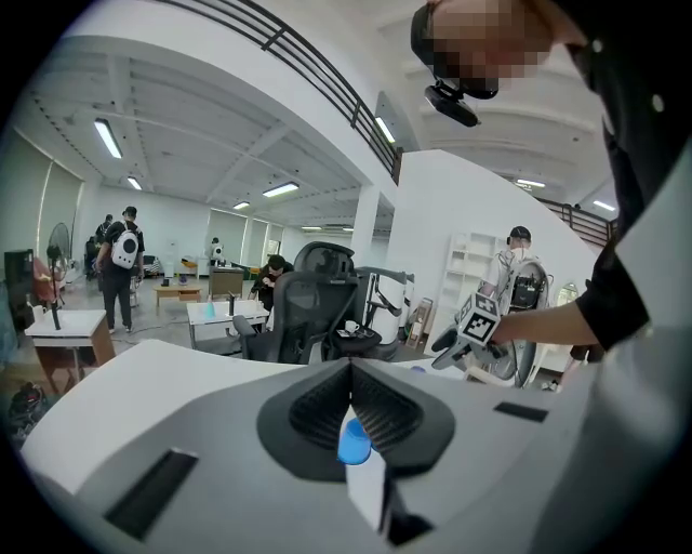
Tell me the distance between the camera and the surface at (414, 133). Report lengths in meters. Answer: 3.34
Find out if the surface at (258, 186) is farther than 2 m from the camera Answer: yes
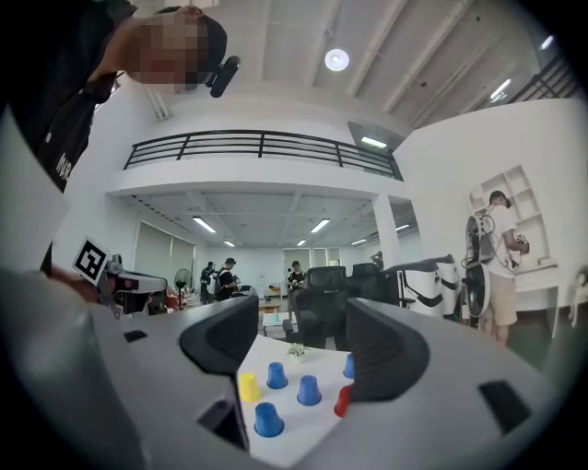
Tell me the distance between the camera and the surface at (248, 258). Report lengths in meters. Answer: 5.93
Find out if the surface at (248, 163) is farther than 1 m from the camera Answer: yes
